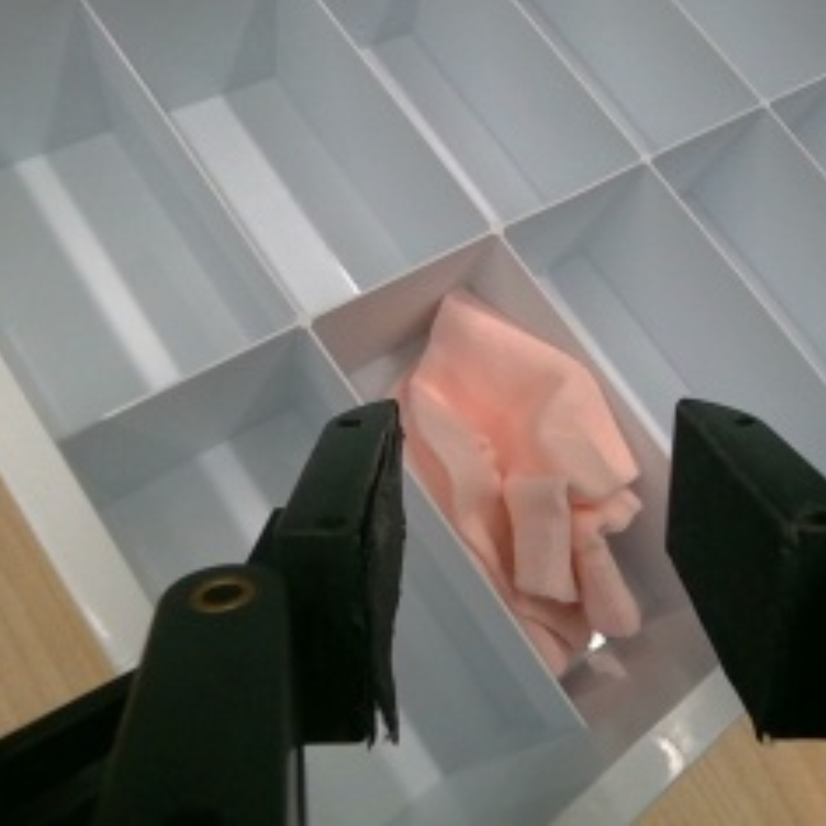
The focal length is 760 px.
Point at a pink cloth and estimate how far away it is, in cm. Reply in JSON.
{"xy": [519, 453], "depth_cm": 19.5}
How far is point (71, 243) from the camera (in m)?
0.225
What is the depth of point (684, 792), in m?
0.212
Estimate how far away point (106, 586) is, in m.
0.122
